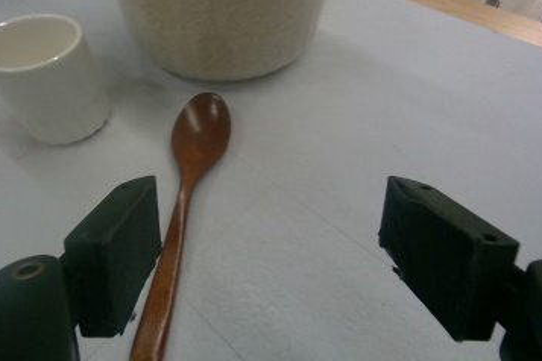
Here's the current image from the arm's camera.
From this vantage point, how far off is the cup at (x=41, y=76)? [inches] 7.5 inches
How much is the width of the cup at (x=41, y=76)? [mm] 59 millimetres
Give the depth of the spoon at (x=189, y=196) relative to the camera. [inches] 8.3 inches
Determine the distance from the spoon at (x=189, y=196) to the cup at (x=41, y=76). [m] 0.111 metres
